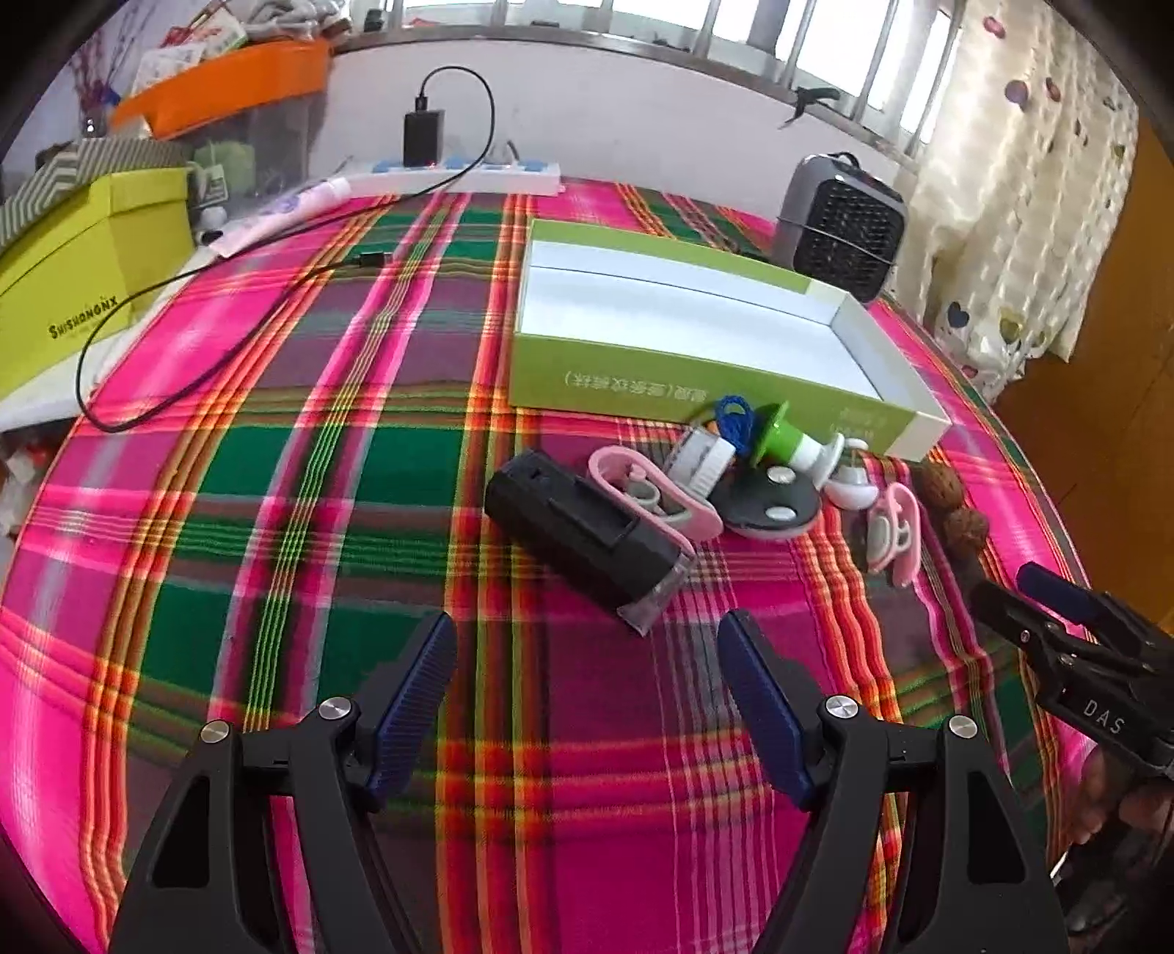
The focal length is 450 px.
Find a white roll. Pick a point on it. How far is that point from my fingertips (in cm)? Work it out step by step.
Where the fingertips would meet: at (586, 616), depth ≈ 13.1 cm
White roll: at (700, 456), depth ≈ 15.1 cm
Forward = object depth − fingertip depth = 15.1 − 13.1 = 2.0 cm
Right of the fingertips ≈ 3.9 cm
Down from the fingertips ≈ -4.9 cm
Distance = √(forward² + right² + down²) = √(2.0² + 3.9² + (-4.9)²) = 6.6 cm
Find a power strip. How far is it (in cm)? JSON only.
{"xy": [476, 178], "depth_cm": 36.3}
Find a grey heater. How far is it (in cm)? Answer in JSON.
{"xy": [843, 219], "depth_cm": 27.3}
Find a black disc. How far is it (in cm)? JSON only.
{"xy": [771, 505], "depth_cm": 14.9}
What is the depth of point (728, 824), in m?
0.098
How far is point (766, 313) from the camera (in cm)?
28.4
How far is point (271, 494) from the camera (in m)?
0.138
